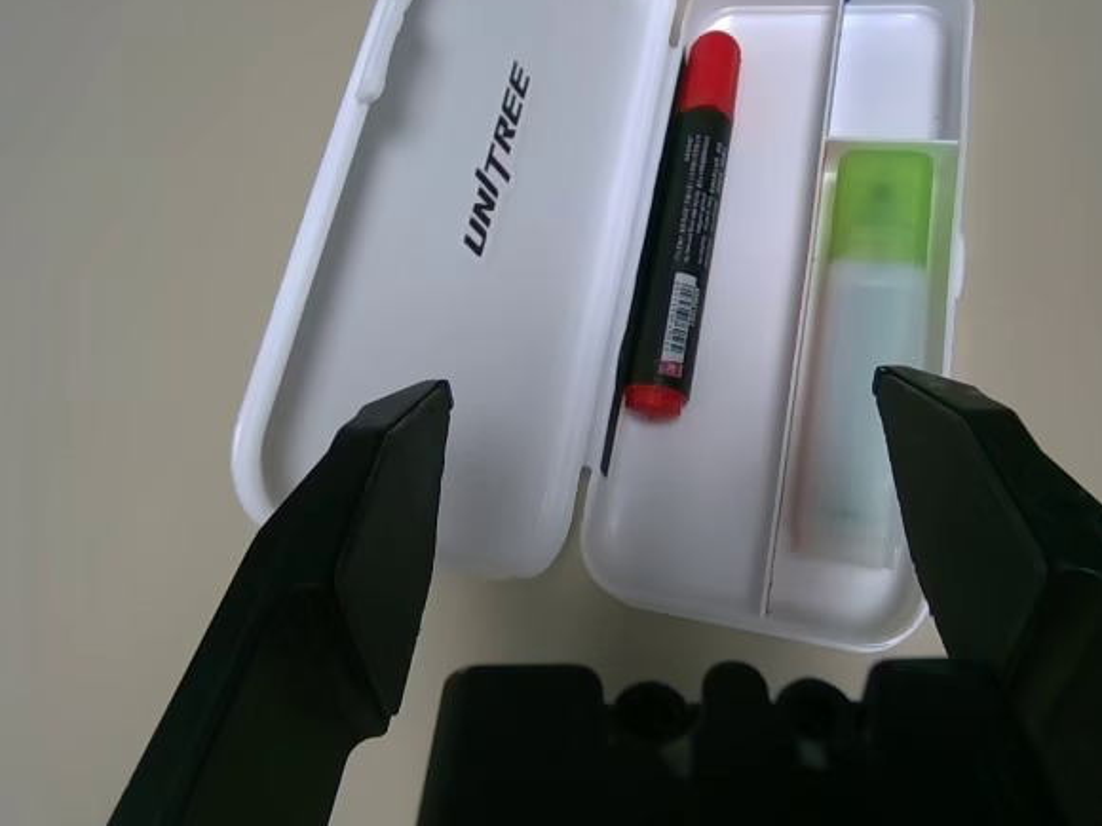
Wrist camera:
**From the camera's view, the lid seen at (x=447, y=342) is not on which side of the red marker seen at (x=683, y=228): right or left?**
right

**A point further along the ray from the red marker seen at (x=683, y=228) past the lid seen at (x=447, y=342) lies on which side of the lid seen at (x=447, y=342), right or left?**
left

